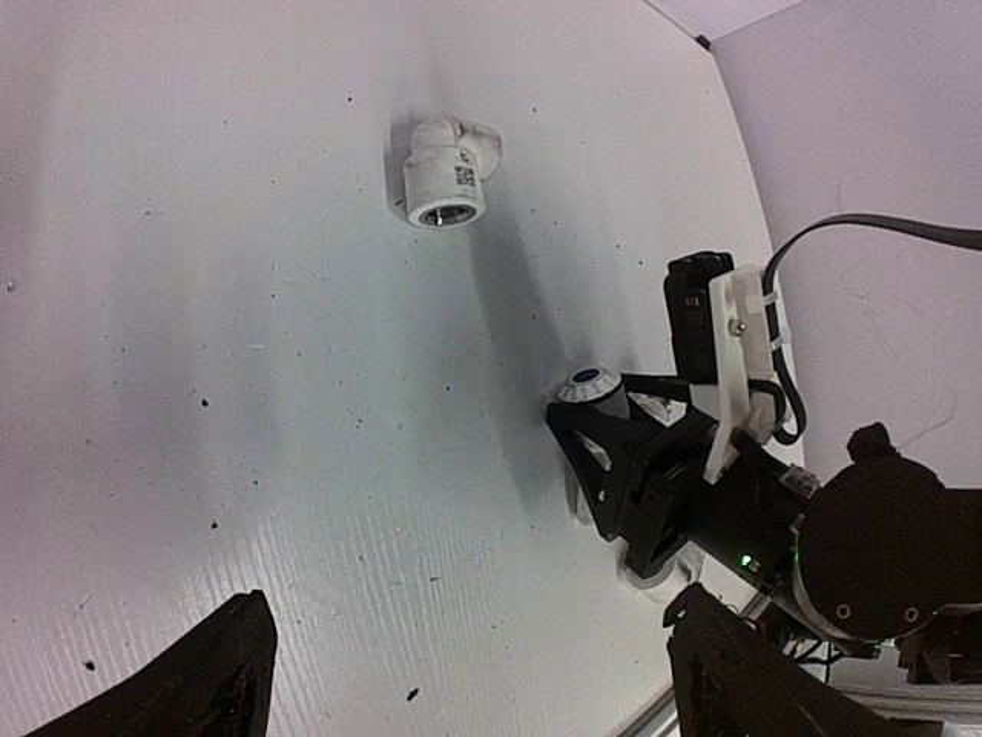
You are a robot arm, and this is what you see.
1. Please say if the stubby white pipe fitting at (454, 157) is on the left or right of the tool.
From the hand's current position, the stubby white pipe fitting at (454, 157) is to the left.
